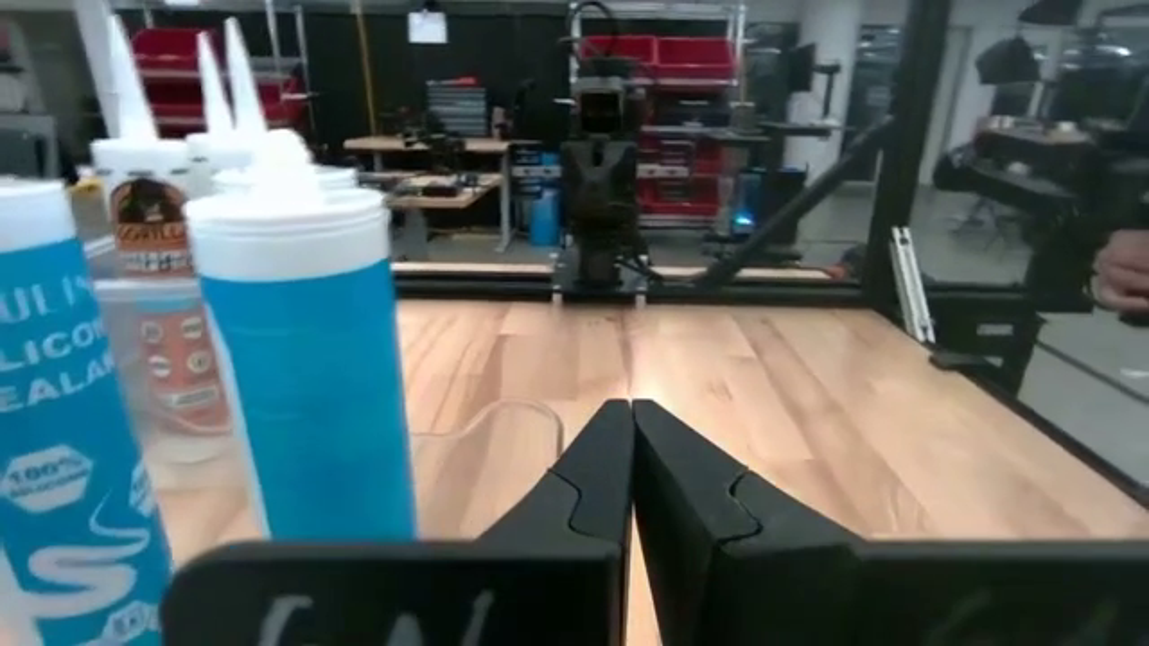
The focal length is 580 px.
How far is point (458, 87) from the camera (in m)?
4.937
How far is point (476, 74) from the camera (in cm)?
495.2
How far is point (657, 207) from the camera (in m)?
5.038
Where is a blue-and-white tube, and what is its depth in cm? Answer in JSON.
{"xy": [289, 248], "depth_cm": 14.0}
